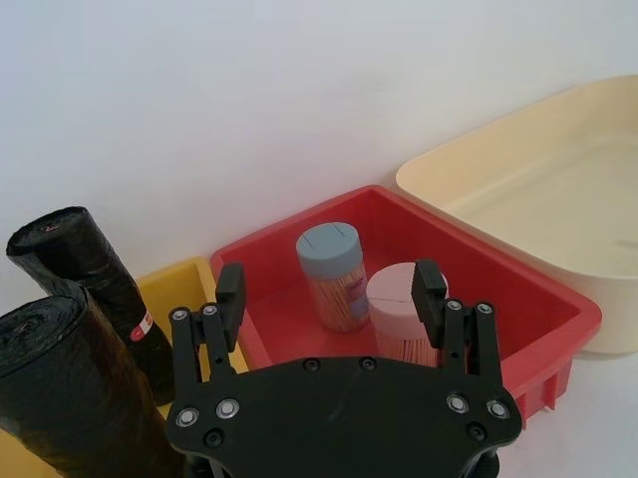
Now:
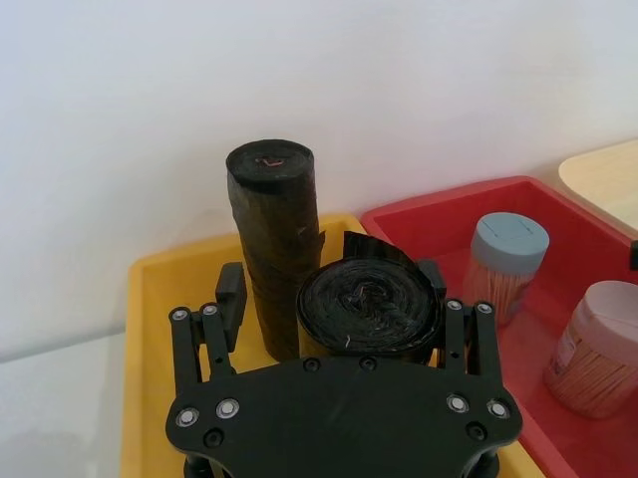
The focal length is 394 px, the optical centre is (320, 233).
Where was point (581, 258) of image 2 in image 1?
[419, 249]
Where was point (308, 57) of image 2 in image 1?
[120, 132]
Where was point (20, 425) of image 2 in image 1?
out of view
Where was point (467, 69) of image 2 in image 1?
[282, 108]
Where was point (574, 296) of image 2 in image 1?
hidden
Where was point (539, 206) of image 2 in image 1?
[385, 210]
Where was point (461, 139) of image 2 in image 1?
[304, 168]
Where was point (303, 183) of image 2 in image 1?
[76, 238]
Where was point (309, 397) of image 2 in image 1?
on the gripper
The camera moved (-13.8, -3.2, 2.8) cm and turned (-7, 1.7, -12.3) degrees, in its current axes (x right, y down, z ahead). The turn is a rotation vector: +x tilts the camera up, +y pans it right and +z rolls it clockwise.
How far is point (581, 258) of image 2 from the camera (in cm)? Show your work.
Same point in image 1: (419, 249)
Lens distortion: small
Without the rotation = (419, 249) rotated by (7, -1.7, 12.3) degrees = (406, 221)
Disparity in x = 406 - 581 = -175 px
Pixels from centre = 406 - 320 = 86 px
Depth = (focal length * move right - pixels from centre * move ahead) / disparity = (394 * (-13.8) - 86 * 2.8) / (-175) = (-5437.2 - 240.8) / (-175) = -5678 / (-175) = 32.4 cm
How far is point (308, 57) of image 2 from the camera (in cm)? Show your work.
Same point in image 1: (120, 132)
Lens distortion: small
Without the rotation = (120, 132) rotated by (7, -1.7, 12.3) degrees = (128, 32)
Disparity in x = 128 - 308 = -180 px
Pixels from centre = 128 - 320 = -192 px
Depth = (focal length * move right - pixels from centre * move ahead) / disparity = (394 * (-13.8) - (-192) * 2.8) / (-180) = (-5437.2 - (-537.6)) / (-180) = -4899.6 / (-180) = 27.2 cm
